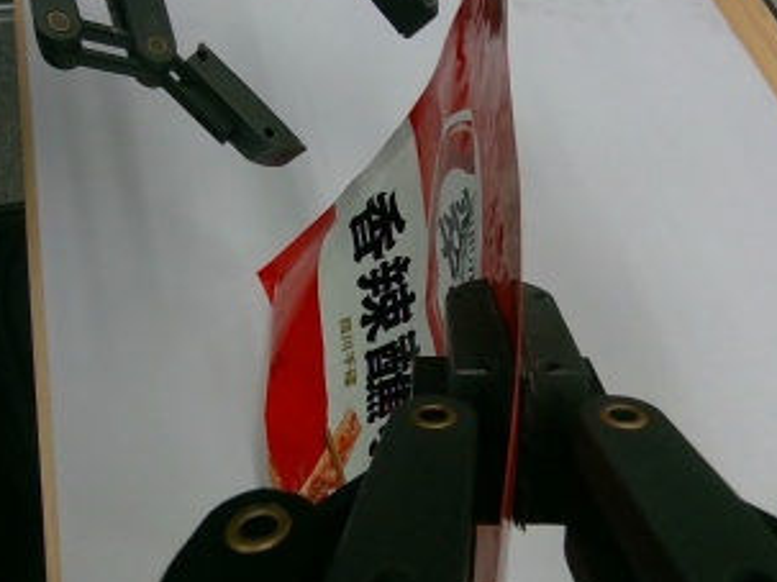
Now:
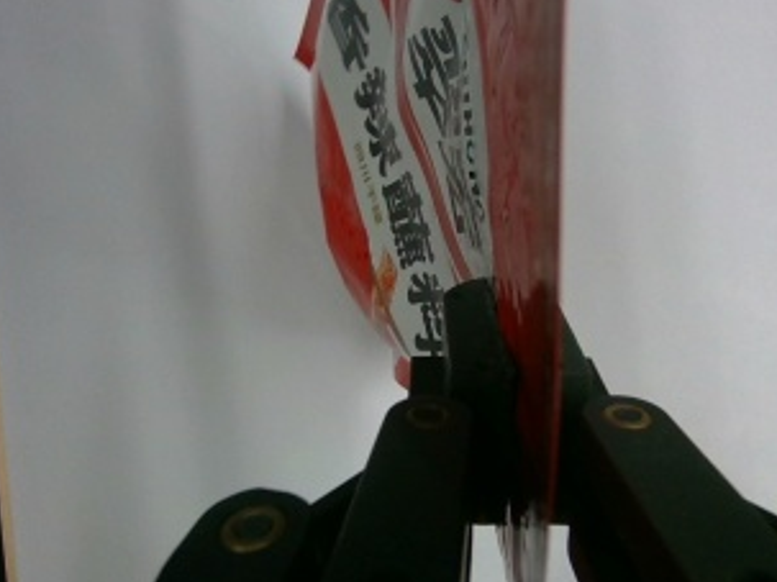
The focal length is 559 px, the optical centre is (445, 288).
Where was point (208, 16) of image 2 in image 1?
[247, 242]
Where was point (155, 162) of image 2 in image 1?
[210, 376]
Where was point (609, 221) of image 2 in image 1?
[649, 343]
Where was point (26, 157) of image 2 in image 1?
[94, 395]
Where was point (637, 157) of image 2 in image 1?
[656, 279]
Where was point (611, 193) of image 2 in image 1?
[643, 316]
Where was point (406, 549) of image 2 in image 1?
on the gripper
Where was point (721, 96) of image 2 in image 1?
[714, 210]
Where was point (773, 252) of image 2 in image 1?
out of view
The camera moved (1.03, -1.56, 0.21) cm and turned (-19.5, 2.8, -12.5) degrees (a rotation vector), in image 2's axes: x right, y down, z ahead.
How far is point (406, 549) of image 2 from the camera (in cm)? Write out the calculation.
In image 1: it moves with the camera, so can't triangulate
Depth ≈ 5.1 cm
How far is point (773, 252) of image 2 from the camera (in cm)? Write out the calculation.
In image 1: out of view, so can't triangulate
Depth ≈ 34.9 cm
